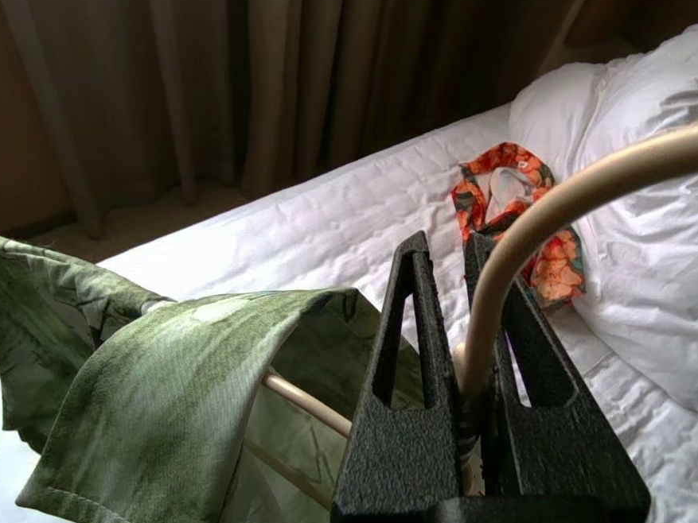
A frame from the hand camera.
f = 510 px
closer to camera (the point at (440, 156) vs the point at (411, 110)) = point at (440, 156)
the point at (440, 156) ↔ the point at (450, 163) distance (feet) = 0.1
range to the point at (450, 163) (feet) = 4.1
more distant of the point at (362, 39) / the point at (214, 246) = point at (362, 39)
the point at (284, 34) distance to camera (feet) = 5.1
